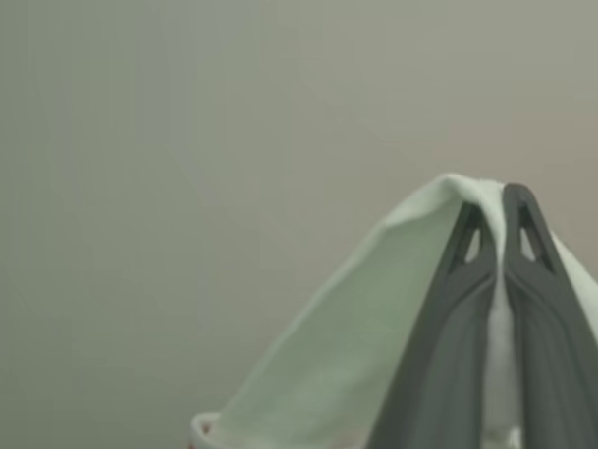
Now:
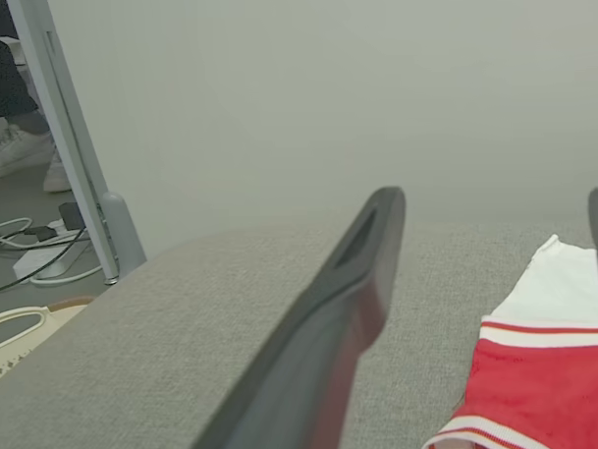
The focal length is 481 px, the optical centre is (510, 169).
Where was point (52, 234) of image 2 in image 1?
out of view
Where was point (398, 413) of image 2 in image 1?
out of view
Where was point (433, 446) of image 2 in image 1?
out of view
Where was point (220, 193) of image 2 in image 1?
out of view
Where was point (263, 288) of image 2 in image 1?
out of view
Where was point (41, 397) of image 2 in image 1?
out of view
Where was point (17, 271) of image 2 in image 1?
out of view
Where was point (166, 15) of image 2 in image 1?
out of view
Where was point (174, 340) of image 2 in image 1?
out of view
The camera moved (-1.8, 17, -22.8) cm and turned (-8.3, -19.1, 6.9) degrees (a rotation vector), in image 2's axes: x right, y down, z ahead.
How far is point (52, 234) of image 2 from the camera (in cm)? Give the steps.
Match in image 1: out of view, so can't triangulate
Depth ≈ 106.7 cm
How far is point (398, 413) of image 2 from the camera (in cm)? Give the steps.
Match in image 1: out of view, so can't triangulate
Depth ≈ 25.4 cm
